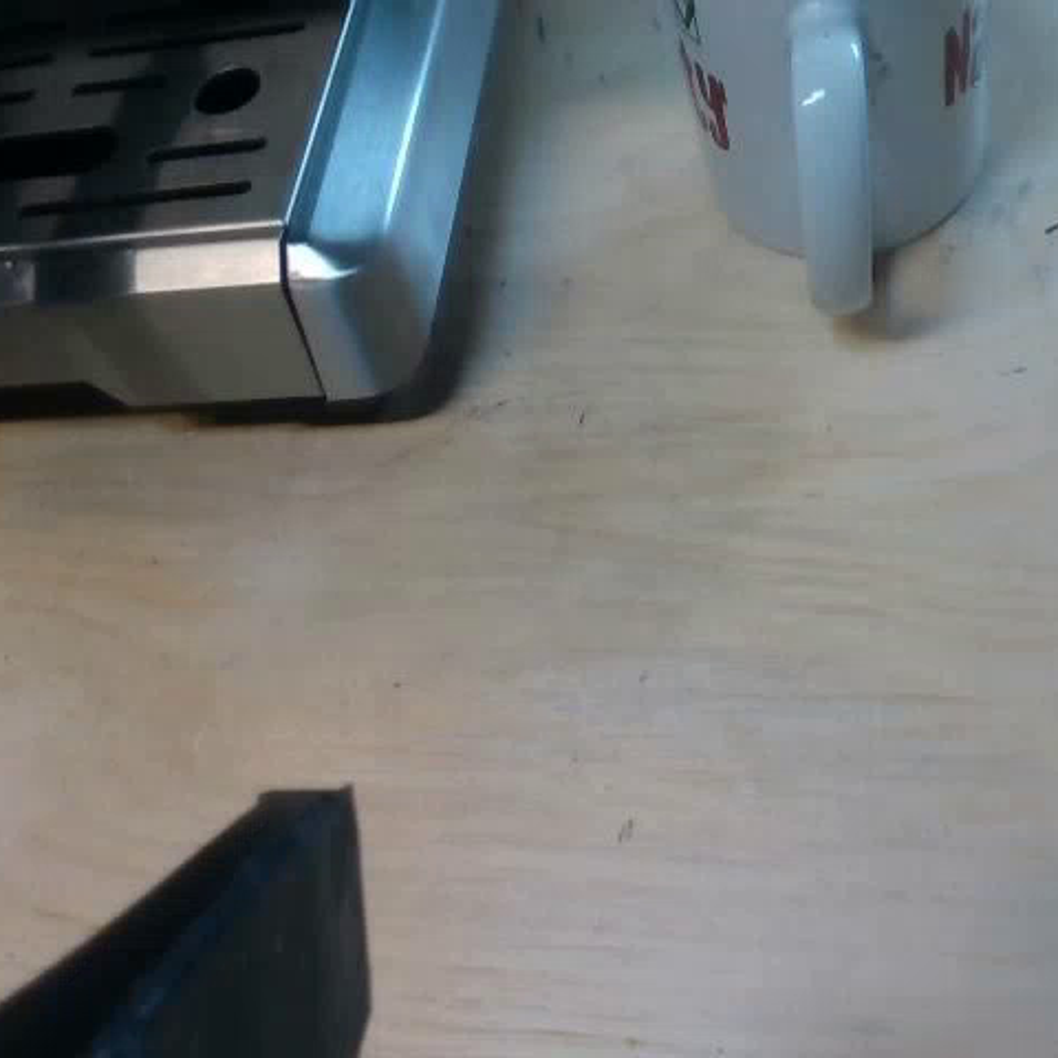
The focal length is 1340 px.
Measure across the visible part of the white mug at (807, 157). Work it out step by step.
Real size ≈ 7.6 cm
Opposite edges: (708, 157), (984, 157)
Size in the image = 984 - 708 = 276 px
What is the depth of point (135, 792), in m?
0.323
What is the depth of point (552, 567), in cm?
33.8
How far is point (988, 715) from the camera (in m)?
0.297
